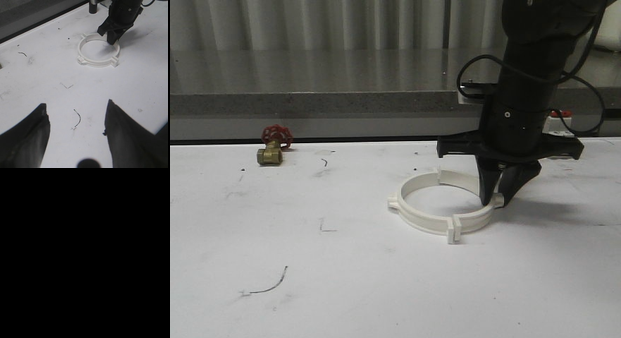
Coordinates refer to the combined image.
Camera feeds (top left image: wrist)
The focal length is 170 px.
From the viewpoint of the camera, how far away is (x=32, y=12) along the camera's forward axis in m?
0.54

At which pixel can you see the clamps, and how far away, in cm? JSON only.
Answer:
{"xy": [98, 52], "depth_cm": 50.6}

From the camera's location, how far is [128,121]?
0.308ft

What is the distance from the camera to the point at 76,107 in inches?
15.74

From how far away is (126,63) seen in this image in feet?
1.57

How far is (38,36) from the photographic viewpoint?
554 millimetres

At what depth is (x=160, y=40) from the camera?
534 millimetres

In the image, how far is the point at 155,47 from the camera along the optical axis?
515 millimetres

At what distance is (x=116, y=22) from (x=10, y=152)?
0.42 meters

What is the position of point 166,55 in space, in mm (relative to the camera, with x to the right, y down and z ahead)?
(234, -81, 494)

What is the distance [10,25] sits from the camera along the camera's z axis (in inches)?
20.51

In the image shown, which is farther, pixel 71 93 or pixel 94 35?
pixel 94 35

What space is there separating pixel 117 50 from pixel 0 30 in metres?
0.36

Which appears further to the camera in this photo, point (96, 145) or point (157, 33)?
point (157, 33)

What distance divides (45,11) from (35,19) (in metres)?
0.04

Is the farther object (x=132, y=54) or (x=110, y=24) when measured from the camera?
(x=132, y=54)

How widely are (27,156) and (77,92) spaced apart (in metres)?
0.35

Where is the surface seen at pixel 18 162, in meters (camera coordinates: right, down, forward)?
(-0.026, 0.031, 0.069)
